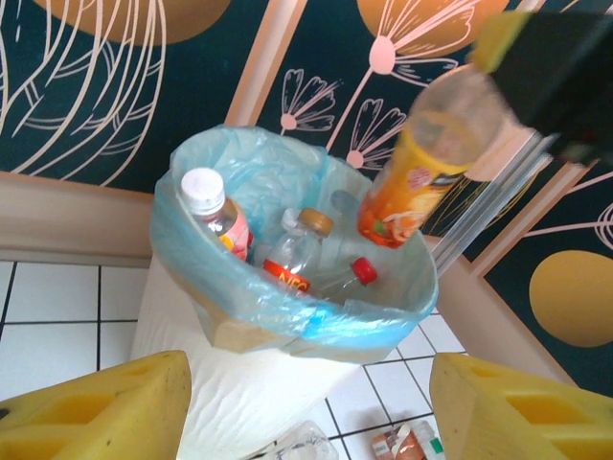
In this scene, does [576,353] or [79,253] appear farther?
[576,353]

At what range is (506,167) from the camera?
2.645 feet

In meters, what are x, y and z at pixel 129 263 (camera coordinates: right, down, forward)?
(-0.273, 0.048, 0.588)

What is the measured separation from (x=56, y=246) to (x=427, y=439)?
23.55 inches

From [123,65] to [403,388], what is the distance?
628 millimetres

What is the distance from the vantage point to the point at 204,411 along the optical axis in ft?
1.123

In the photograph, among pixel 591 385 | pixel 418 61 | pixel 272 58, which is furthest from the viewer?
pixel 591 385

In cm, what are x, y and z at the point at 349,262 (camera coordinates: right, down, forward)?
(5.3, 3.6, 45.5)

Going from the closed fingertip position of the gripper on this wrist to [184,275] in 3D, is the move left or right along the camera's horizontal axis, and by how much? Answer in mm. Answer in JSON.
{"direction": "left", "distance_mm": 81}

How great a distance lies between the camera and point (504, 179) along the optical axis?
0.815 m

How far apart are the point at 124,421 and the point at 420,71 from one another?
2.004 ft

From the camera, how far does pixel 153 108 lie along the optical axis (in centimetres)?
47.2

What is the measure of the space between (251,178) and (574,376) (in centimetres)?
69.6

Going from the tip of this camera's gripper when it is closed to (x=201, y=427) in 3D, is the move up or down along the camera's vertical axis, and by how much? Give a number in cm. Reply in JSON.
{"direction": "down", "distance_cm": 15.4}

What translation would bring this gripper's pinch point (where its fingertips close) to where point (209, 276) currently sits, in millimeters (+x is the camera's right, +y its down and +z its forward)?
(-62, -6, 147)

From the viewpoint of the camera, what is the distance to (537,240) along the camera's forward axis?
2.540 feet

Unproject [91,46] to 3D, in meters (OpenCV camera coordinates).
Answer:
(-0.230, -0.200, 0.404)

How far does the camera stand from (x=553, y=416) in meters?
0.070

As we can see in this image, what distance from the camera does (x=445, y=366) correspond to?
0.084m

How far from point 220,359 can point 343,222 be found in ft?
0.798

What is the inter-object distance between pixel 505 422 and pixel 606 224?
2.658 ft

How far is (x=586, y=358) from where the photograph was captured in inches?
26.82

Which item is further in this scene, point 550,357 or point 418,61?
point 550,357

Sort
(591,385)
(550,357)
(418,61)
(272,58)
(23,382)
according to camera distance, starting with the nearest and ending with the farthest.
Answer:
(23,382) < (272,58) < (418,61) < (591,385) < (550,357)

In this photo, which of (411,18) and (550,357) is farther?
(550,357)

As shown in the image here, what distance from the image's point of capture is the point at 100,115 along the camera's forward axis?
455mm

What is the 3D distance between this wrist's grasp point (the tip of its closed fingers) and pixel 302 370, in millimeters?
205
